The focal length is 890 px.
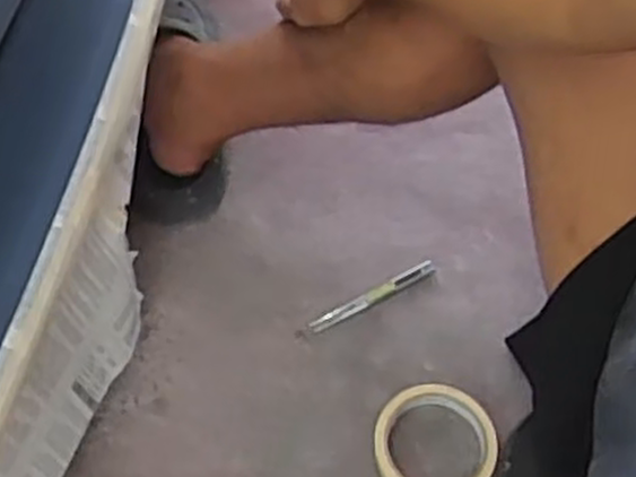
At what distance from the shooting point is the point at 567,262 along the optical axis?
0.616 metres

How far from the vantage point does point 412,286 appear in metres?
0.809

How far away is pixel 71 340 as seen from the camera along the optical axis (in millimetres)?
664

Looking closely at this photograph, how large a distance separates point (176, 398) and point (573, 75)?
420 mm

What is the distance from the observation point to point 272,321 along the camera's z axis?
0.807 meters

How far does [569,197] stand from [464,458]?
0.795ft

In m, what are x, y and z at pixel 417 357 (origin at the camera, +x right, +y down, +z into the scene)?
(0.085, 0.102, 0.767)

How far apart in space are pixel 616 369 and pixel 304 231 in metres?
0.429

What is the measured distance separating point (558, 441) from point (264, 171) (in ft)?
1.240

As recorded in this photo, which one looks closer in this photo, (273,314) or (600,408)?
(600,408)

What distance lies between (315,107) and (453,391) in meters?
0.262

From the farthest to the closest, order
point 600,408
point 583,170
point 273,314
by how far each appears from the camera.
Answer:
point 273,314 → point 583,170 → point 600,408

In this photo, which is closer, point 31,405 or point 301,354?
point 31,405

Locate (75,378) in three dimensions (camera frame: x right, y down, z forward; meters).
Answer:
(-0.185, 0.106, 0.679)

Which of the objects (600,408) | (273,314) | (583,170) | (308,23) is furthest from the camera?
(273,314)

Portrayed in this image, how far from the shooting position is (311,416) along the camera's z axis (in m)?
0.752

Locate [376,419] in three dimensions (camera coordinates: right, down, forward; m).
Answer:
(0.048, 0.149, 0.734)

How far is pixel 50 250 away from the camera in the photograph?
0.598 metres

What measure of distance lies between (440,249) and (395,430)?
18.1 cm

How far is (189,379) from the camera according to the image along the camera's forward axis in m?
0.778

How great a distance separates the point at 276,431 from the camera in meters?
0.751

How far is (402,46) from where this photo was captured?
0.676m

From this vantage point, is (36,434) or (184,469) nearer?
(36,434)
